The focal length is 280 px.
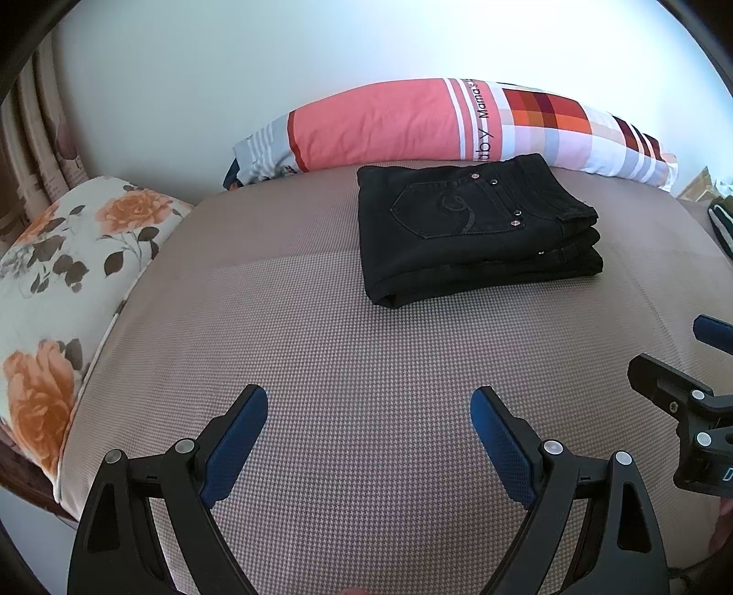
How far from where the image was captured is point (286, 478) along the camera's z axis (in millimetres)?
159

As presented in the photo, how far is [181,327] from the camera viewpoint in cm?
27.0

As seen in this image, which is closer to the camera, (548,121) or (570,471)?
(570,471)

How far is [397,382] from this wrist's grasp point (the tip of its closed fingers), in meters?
0.071

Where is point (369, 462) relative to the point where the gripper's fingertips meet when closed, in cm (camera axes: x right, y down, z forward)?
(0.2, 6.4, 3.0)

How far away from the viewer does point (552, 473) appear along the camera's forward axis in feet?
0.178

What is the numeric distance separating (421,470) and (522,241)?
20.4cm

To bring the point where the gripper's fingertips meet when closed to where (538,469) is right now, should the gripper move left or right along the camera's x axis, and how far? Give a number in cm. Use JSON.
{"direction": "right", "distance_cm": 4.8}

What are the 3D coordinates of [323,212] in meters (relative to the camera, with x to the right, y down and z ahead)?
(-0.061, -0.133, 0.371)

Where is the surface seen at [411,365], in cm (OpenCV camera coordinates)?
(3.2, 4.2, 20.3)

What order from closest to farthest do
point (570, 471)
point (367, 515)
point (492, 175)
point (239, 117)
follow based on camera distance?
point (570, 471)
point (367, 515)
point (492, 175)
point (239, 117)

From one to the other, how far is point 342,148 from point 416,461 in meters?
0.483

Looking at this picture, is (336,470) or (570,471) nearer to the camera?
(570,471)

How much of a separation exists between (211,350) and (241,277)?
0.334 ft

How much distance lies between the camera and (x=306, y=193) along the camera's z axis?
0.422 meters

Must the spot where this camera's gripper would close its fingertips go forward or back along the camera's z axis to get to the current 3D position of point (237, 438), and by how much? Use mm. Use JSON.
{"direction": "back", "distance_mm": 51}

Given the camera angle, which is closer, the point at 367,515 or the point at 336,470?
the point at 367,515

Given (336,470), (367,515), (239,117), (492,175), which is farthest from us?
(239,117)

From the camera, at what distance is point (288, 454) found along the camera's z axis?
0.170 metres

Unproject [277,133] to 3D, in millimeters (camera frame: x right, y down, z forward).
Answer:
(-173, -336, 446)

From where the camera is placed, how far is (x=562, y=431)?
14.7cm

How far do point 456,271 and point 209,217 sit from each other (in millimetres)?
450

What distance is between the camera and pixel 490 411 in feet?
0.291

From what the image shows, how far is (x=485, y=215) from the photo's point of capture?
265 mm

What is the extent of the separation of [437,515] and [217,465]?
5.29 inches

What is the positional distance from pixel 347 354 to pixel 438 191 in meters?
0.222

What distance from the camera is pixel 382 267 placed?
23.4 cm
